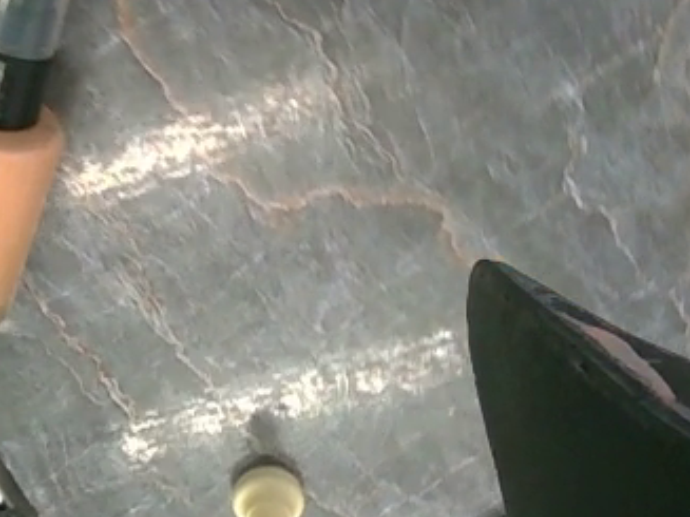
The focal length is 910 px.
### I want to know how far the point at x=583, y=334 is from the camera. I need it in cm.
About 11.5 centimetres

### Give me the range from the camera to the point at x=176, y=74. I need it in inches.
About 8.2 inches

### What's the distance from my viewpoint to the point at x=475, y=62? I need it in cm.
About 21.6 centimetres

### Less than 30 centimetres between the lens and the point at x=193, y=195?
Yes

